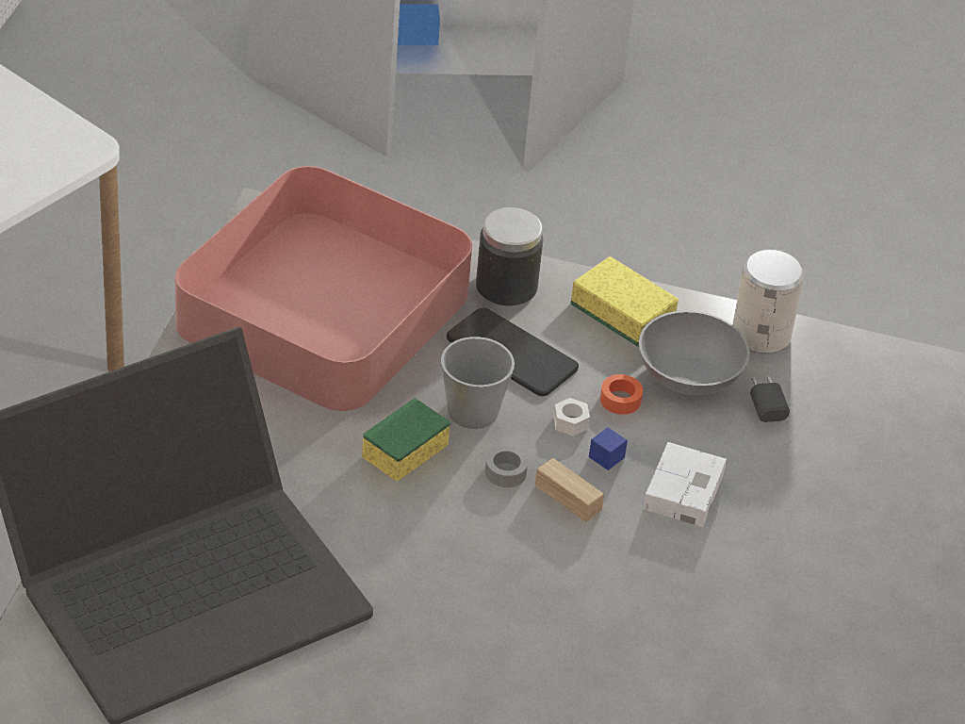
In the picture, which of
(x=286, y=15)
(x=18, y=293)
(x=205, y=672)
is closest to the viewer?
(x=205, y=672)

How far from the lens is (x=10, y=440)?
2.606 metres

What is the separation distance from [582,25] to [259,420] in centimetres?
192.0

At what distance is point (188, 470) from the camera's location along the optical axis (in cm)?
271.2

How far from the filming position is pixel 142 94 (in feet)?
15.263

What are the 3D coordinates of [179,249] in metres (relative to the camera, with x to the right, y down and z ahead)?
(-0.532, -0.198, 4.329)

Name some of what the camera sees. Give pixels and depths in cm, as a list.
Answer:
- phone (525, 350): 297.7 cm
- nut (570, 422): 287.3 cm

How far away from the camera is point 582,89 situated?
4.619 meters

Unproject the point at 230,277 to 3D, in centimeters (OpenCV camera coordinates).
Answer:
(-31.2, -10.4, 304.5)

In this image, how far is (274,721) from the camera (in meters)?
2.542

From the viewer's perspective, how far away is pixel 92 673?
255.6 centimetres

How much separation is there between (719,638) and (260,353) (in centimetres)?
64.5

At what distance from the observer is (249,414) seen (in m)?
2.739

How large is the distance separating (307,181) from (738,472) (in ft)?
2.225

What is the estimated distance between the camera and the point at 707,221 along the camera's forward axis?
14.739 feet

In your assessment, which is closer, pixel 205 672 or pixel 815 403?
pixel 205 672

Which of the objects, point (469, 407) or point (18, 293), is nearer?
point (469, 407)

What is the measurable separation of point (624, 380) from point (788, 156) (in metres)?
1.811
